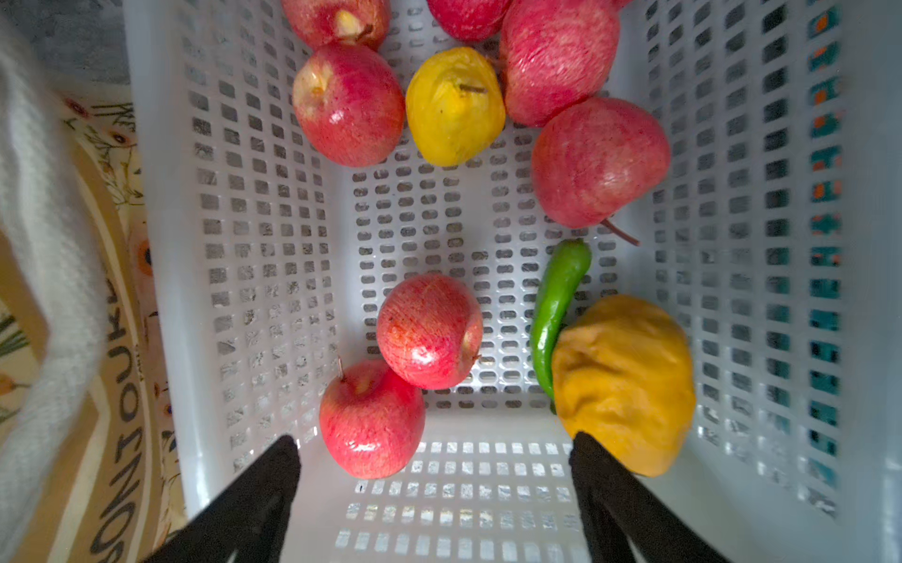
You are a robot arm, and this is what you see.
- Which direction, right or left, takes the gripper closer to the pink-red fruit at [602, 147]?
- Right.
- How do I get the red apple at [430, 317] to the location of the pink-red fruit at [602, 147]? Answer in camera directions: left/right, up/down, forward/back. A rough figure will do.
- Right 3 inches, up 3 inches, back 1 inch.
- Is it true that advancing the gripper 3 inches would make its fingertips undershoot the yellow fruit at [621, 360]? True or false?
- False.
